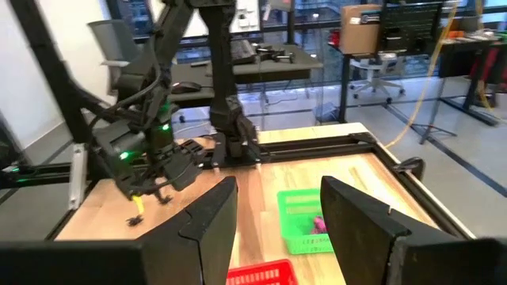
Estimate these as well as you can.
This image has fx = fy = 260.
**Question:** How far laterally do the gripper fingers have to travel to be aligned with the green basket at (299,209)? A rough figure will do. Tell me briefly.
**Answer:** 0.07 m right or so.

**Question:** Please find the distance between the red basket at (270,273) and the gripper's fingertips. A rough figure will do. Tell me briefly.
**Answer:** It's 0.30 m.

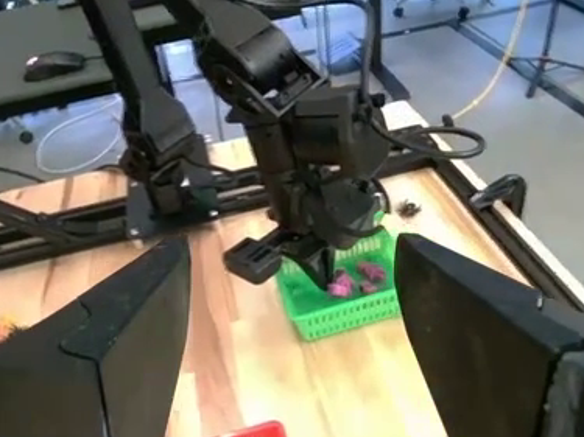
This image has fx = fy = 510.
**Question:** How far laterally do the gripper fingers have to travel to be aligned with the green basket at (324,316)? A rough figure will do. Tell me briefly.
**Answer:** 0.06 m right or so.

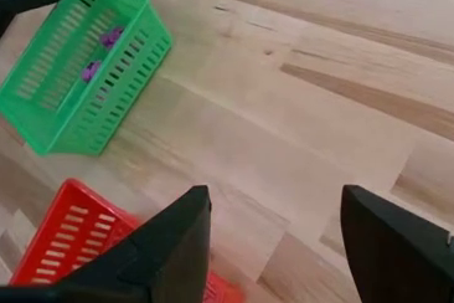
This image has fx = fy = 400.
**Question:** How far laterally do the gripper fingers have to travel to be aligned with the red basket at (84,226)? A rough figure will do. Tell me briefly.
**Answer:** 0.13 m left or so.

